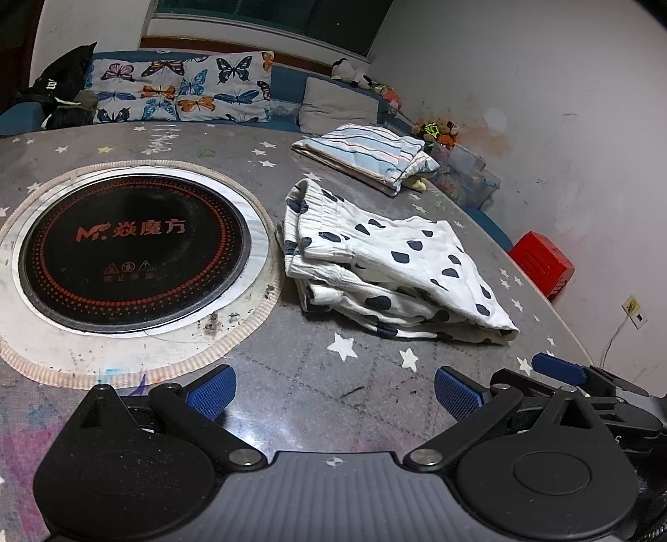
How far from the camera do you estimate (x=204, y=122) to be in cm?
143.2

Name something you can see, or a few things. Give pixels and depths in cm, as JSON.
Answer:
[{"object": "grey star-patterned table", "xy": [333, 375], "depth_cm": 21.8}, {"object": "red stool", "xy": [542, 263], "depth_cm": 127.3}, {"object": "butterfly cushion", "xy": [183, 90], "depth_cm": 136.1}, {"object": "black round induction cooktop", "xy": [133, 259], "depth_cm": 22.5}]

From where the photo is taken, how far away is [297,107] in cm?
187.8

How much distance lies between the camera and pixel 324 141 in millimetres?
534

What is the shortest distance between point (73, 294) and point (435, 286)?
0.975 feet

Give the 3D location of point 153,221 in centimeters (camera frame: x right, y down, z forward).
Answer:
(-18.3, -7.1, 26.8)

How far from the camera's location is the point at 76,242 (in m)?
0.209

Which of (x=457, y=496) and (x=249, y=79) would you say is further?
(x=249, y=79)

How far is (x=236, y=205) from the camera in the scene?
0.337 meters

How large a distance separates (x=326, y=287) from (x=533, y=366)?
0.704 ft

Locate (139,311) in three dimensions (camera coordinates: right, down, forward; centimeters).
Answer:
(-14.5, 1.4, 19.5)

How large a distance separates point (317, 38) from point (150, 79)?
1832mm

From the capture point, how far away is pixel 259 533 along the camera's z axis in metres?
0.038

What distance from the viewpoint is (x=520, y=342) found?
1.126ft

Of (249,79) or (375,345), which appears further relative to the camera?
(249,79)

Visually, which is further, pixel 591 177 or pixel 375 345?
pixel 591 177

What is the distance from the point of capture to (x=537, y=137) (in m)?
1.433

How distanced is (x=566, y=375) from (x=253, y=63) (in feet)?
6.815
